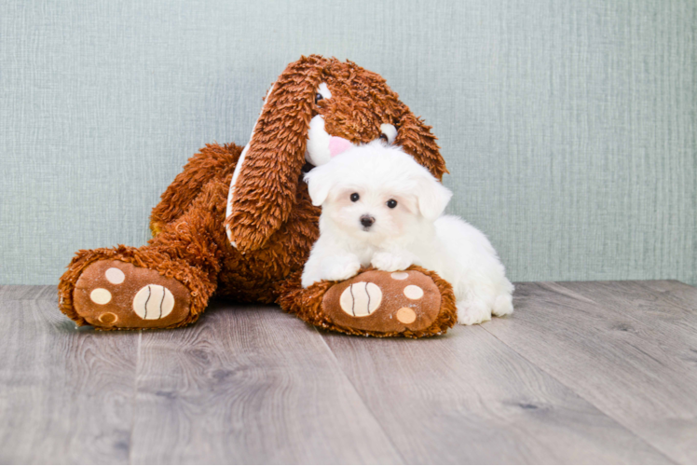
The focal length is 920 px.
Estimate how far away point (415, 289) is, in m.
0.82
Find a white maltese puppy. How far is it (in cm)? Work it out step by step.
Location: (401, 228)
Opposite edges: (307, 174), (511, 295)
Span in the image = sqrt((511 - 307)^2 + (295 - 174)^2) = 237 px
Physical span ≈ 21.8 cm
Distance = focal length * physical span / span in the image = 920 * 21.8 / 237 = 84.6 cm
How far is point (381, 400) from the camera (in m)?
0.70
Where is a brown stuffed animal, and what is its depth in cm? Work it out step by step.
Location: (266, 223)
Opposite edges: (67, 315), (433, 139)
Span in the image = sqrt((433 - 67)^2 + (315 - 139)^2) = 406 px
Physical span ≈ 39.9 cm
Distance = focal length * physical span / span in the image = 920 * 39.9 / 406 = 90.4 cm
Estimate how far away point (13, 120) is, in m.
1.01
